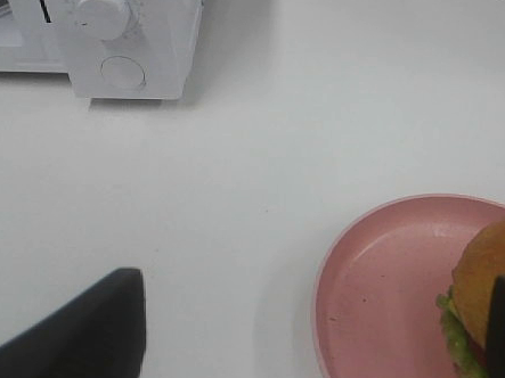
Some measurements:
Is a gripper opening of 2 cm wide enough to fit around the button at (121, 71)? Yes or no?
No.
To get the button to the horizontal middle of the wrist-camera image, which way does it need to be moved sideways?
Right.
